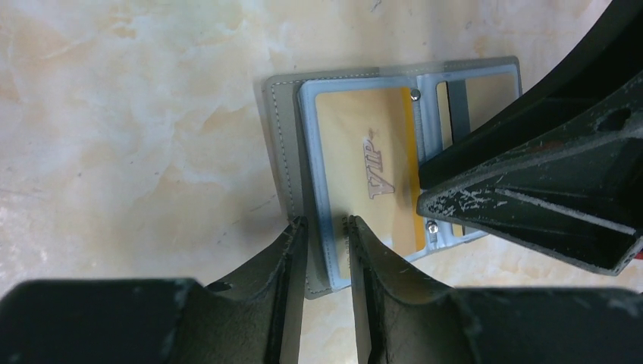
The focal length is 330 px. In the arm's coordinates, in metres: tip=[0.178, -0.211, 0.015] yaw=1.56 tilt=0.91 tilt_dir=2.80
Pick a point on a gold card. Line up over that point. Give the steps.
Gold card: pixel (365, 117)
Where the gripper would land: (324, 223)
Gap right in the picture: about 0.020 m
Gap up in the picture: about 0.050 m
Picture right, in the arm's axes = (cos(yaw), sin(yaw)) = (cos(1.56), sin(1.56)) = (0.011, 1.000)
Picture up, in the arm's axes = (-sin(yaw), cos(yaw)) = (-1.000, 0.011)
Move = gap right * picture right + gap up * picture up = 0.020 * (0.011, 1.000) + 0.050 * (-1.000, 0.011) = (-0.050, 0.021) m
New position = tip + move = (0.178, -0.211) + (-0.050, 0.021) = (0.128, -0.190) m
Distance to move = sqrt((-0.050)^2 + 0.021^2) = 0.054 m
Lined up to begin with (within 0.02 m)? 0.054 >= 0.02, so no
